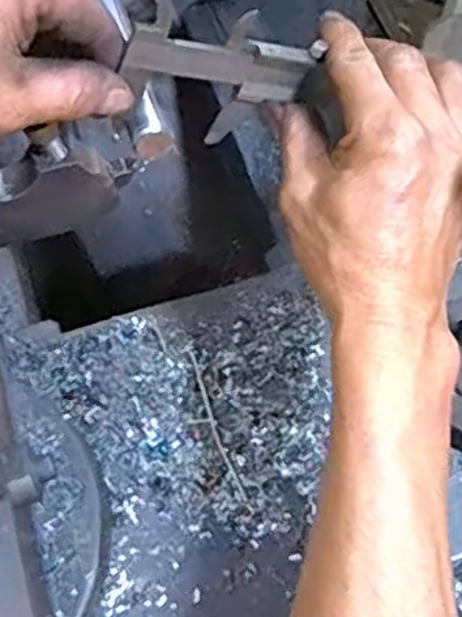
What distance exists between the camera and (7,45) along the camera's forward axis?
26.8 cm

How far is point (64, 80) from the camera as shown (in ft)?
0.969

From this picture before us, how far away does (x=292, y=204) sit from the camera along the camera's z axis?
331 millimetres

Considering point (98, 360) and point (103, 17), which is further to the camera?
point (98, 360)

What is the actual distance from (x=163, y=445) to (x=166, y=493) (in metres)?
0.025

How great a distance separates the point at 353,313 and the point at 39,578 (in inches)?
7.74

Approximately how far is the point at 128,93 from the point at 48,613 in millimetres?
232

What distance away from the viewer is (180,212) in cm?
81.0

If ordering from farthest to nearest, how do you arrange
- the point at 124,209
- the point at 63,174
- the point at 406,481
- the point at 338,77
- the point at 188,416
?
the point at 124,209 > the point at 188,416 > the point at 63,174 > the point at 338,77 > the point at 406,481

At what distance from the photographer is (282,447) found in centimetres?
41.8

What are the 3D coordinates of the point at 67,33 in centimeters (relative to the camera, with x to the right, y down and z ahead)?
(-5.8, -9.8, 28.6)

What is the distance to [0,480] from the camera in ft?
1.161

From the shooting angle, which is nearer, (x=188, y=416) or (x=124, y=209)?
(x=188, y=416)

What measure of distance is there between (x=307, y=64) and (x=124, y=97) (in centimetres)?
8.1

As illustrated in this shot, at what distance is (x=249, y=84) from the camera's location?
342mm

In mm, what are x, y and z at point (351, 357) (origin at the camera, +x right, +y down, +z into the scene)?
(47, 19, 303)

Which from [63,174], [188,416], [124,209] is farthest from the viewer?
[124,209]

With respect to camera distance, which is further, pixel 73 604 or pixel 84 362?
pixel 84 362

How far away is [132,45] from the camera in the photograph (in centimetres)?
30.9

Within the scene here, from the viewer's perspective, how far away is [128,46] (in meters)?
0.310

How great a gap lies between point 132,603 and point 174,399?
4.06 inches

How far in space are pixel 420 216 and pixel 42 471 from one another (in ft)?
0.657

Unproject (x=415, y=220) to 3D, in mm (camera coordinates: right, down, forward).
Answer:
(72, -35, 305)
